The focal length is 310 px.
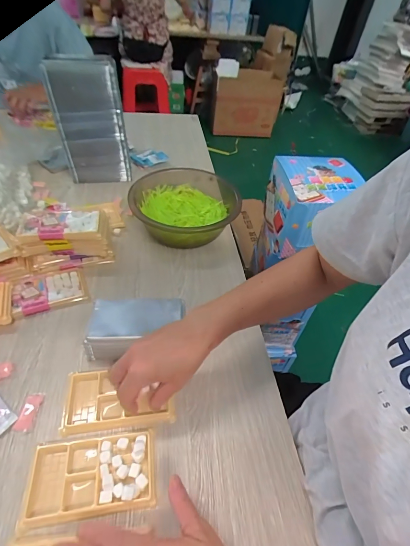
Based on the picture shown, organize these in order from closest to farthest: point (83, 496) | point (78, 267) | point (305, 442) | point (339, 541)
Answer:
point (339, 541) → point (83, 496) → point (305, 442) → point (78, 267)

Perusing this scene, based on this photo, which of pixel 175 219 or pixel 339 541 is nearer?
pixel 339 541

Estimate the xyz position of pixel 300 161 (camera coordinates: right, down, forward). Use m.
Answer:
(0.192, -0.223, 0.615)

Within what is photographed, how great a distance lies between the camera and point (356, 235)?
30.7cm

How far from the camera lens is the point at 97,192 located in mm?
787

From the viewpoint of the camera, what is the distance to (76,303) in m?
0.51

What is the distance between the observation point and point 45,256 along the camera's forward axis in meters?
0.55

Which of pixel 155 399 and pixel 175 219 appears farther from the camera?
pixel 175 219

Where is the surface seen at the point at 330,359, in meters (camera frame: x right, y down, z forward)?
(0.367, 0.255, 0.898)

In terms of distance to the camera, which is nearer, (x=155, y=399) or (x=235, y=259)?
(x=155, y=399)

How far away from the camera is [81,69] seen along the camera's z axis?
0.63 metres

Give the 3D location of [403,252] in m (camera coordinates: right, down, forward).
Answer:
(0.159, -0.017, 0.246)

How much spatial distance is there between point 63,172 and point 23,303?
44.2cm

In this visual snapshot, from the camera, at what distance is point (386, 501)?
19.7cm

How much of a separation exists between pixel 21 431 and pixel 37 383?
0.202ft

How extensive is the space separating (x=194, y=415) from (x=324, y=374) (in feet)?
2.08

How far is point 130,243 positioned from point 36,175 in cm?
35.8

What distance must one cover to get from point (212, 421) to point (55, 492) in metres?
0.19

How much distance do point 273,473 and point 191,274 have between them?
333mm

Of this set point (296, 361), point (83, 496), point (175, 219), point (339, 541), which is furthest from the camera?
point (296, 361)

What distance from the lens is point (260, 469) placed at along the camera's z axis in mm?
360

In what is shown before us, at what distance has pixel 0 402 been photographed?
1.289 ft

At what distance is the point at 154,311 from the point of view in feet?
1.51
